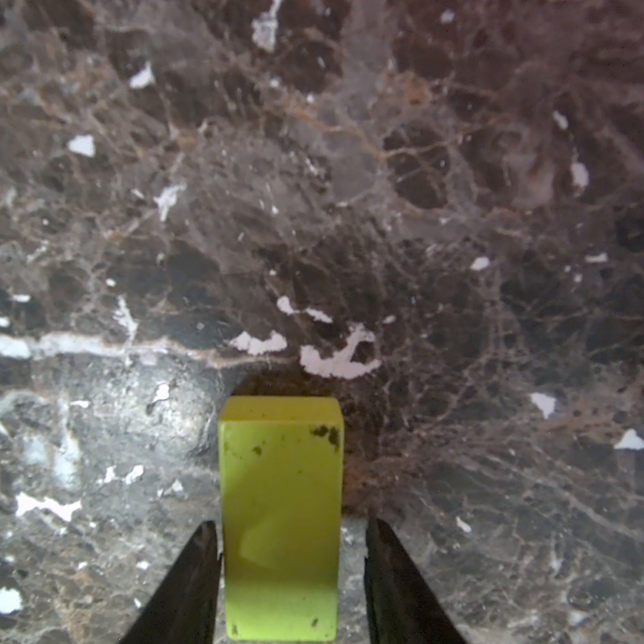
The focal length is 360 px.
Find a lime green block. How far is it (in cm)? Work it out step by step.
Location: (281, 437)
Endpoints: (222, 517), (340, 519)
Size in pixels = √((340 - 222)² + (519 - 517)²) = 118 px
Physical size ≈ 2.9 cm
Distance = focal length · physical size / size in pixels = 360 · 2.9 / 118 = 8.8 cm
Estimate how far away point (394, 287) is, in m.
0.091
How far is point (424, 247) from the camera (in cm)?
8.9
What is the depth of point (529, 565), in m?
0.108
